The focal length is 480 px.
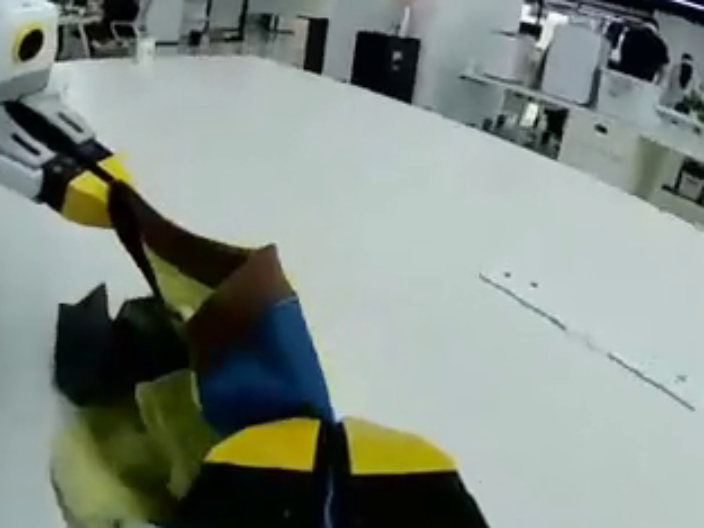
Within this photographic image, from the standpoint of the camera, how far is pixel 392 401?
1.097 ft

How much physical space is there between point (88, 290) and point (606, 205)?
838 mm

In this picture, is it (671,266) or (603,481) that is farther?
(671,266)

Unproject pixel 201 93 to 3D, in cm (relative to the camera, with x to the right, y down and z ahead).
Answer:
(-37.5, -42.0, 108.7)

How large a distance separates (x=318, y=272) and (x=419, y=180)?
345 mm

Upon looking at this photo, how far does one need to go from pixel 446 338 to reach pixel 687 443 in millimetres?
242

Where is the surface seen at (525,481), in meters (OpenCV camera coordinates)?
(0.115, 0.148, 0.279)

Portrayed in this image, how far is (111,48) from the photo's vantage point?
409.9 cm

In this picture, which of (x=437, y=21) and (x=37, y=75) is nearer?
(x=37, y=75)

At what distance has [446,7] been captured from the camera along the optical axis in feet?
7.974

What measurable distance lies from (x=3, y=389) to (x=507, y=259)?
525mm

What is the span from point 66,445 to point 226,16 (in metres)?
6.518

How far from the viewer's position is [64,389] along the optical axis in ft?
0.900

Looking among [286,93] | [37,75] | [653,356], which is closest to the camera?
[37,75]

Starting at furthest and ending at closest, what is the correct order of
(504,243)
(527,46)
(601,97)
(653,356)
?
(527,46) > (601,97) > (504,243) > (653,356)

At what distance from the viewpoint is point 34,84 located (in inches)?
9.68

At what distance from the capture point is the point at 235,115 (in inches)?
36.43

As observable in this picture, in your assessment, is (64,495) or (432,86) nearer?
(64,495)

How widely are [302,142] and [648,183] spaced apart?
234.1cm

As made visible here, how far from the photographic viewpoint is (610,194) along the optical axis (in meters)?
0.881

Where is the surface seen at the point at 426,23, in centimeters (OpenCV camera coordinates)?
(44.9, -137.3, 247.3)

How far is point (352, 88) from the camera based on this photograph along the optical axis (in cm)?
139.9

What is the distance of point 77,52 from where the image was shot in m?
4.185
